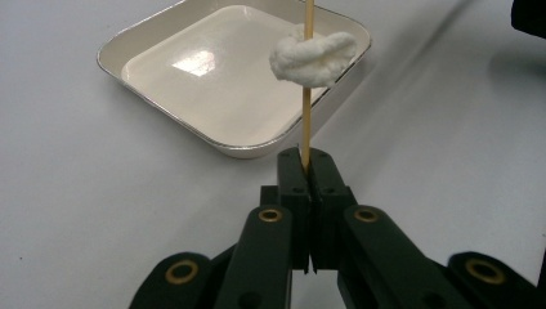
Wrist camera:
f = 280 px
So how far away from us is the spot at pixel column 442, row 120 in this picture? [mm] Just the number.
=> 176
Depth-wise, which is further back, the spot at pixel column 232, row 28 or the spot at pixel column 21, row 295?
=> spot at pixel column 232, row 28
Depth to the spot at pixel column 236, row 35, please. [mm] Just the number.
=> 228
